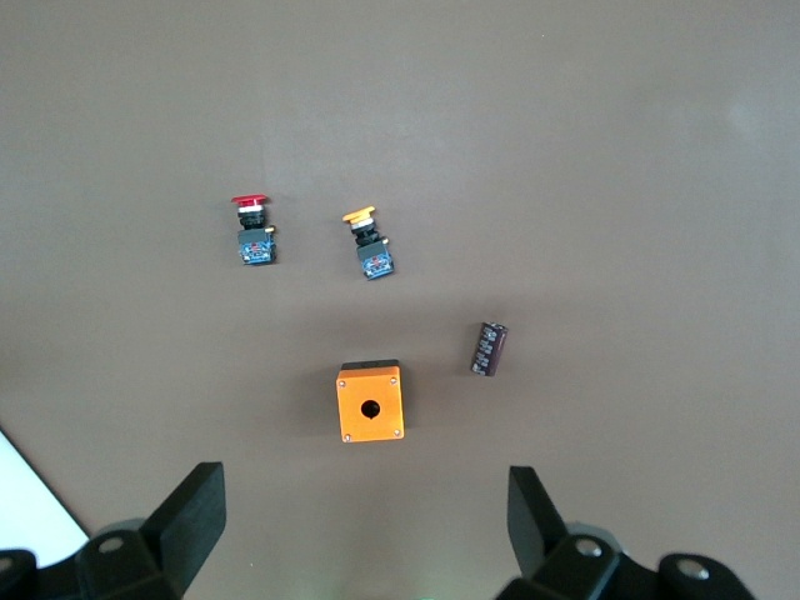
> To make space for a caption beside the dark cylinder at pixel (488,349), away from the red-capped button at pixel (253,230), should the image be padded on the right or left edge?
right
> Looking at a see-through print of this image from the printed side, is the red-capped button at pixel (253,230) to the right or left of the dark cylinder at pixel (488,349)?
left
